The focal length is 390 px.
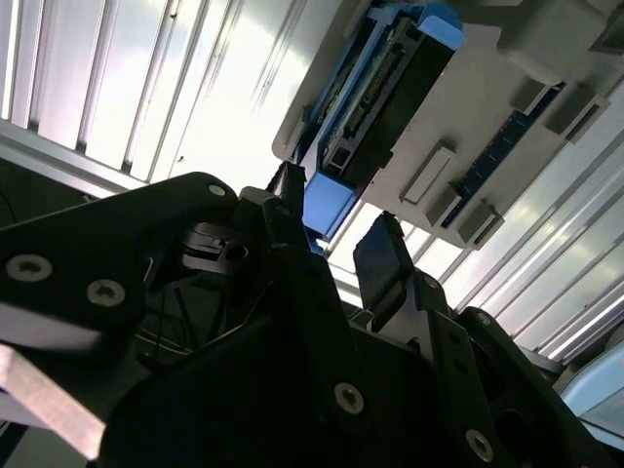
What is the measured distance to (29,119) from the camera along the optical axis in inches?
12.67

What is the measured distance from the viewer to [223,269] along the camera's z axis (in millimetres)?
107

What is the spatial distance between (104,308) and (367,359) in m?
0.05

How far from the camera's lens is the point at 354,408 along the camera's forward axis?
0.06 m

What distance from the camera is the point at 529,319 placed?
42.0 centimetres

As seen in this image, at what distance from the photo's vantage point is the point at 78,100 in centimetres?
31.3

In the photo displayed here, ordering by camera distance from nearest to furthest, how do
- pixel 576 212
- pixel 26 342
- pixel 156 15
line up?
1. pixel 26 342
2. pixel 156 15
3. pixel 576 212

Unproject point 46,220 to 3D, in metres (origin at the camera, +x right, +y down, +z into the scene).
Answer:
(-0.049, -0.002, 0.071)

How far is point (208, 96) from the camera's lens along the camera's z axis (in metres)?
0.31

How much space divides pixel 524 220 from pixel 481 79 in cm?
14.4

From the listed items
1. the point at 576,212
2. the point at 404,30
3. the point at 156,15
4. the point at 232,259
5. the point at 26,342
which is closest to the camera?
the point at 26,342

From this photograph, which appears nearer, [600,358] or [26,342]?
[26,342]

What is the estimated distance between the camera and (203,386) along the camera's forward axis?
63 mm

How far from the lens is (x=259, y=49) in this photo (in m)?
0.29

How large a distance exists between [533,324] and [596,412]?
0.14 m

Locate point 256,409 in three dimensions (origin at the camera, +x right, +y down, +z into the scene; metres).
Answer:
(-0.009, 0.029, 0.064)

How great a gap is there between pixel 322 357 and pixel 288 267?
24 millimetres

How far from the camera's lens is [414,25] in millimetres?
140

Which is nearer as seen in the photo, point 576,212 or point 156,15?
point 156,15

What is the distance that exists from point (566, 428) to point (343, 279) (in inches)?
12.36

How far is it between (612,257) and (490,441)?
1.336 feet

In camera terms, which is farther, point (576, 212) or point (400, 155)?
point (576, 212)

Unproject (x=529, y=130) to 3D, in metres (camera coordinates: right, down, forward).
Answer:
(0.176, -0.082, 0.307)
